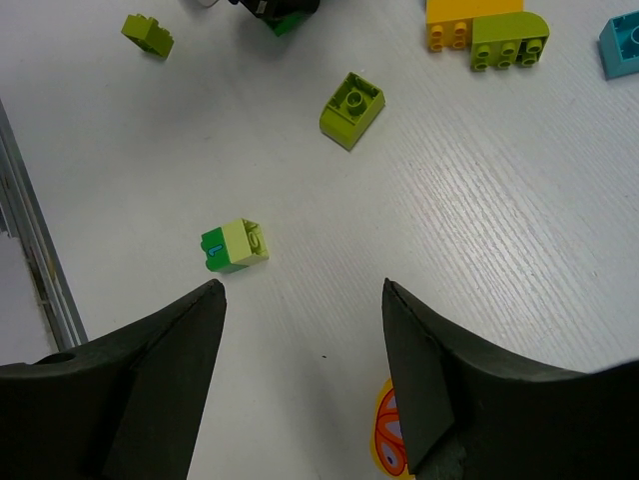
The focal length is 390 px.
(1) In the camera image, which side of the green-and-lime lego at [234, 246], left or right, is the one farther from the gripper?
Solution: Left
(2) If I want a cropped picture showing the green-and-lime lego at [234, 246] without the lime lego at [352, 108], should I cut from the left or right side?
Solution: Right
